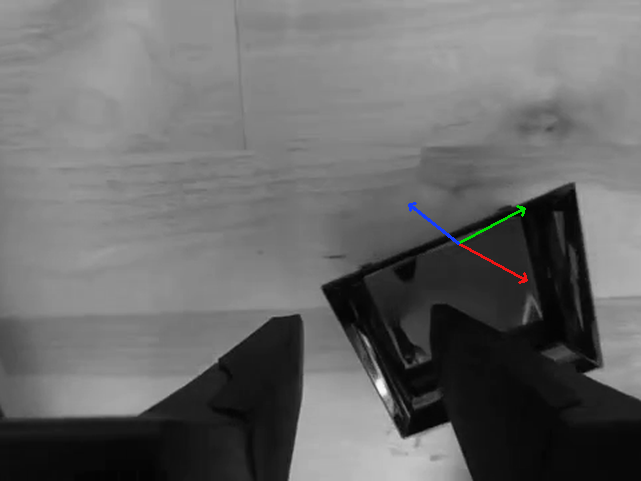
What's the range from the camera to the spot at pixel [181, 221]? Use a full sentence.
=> The estimated depth of the spot at pixel [181, 221] from the camera is 11.7 cm.
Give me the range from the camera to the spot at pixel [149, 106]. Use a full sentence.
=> The range from the camera to the spot at pixel [149, 106] is 10.3 cm.
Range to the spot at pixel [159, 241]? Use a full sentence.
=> From the viewpoint of this photo, the spot at pixel [159, 241] is 11.9 cm away.
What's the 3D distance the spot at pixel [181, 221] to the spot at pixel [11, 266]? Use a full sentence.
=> The distance from the spot at pixel [181, 221] to the spot at pixel [11, 266] is 5.0 cm.
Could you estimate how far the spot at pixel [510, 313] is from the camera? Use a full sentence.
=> The distance from the camera to the spot at pixel [510, 313] is 11.6 cm.
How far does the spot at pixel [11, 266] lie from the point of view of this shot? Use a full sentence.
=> Along the camera's viewing axis, the spot at pixel [11, 266] is 11.9 cm out.
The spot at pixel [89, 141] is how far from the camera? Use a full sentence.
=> The spot at pixel [89, 141] is at a depth of 10.6 cm.
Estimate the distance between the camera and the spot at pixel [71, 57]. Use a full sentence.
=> Measured from the camera, the spot at pixel [71, 57] is 9.7 cm away.
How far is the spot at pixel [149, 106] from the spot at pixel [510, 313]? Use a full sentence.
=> Taking depth into account, the spot at pixel [149, 106] and the spot at pixel [510, 313] are 10.7 cm apart.
